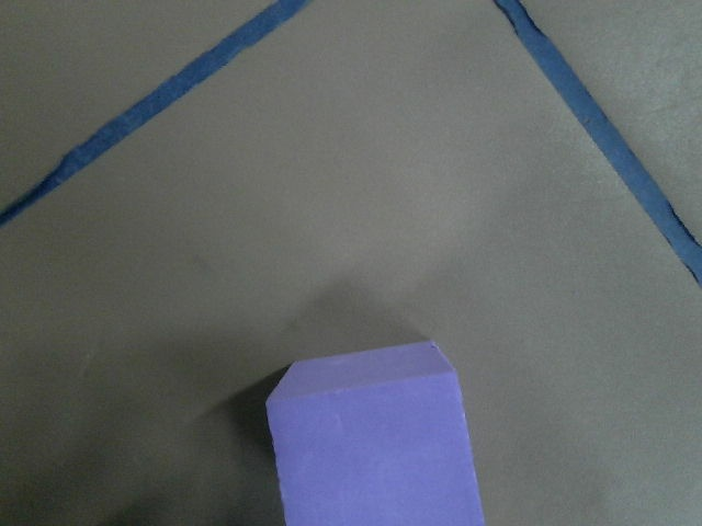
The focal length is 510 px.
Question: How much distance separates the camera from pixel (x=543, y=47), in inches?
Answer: Around 8.3 in.

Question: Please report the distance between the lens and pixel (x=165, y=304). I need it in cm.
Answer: 21.9 cm from the camera.

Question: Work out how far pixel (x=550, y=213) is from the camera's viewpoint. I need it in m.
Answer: Roughly 0.212 m from the viewpoint.

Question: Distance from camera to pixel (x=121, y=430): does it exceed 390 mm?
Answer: no

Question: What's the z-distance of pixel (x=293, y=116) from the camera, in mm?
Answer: It's roughly 217 mm from the lens.

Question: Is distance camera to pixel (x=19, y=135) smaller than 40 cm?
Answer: yes

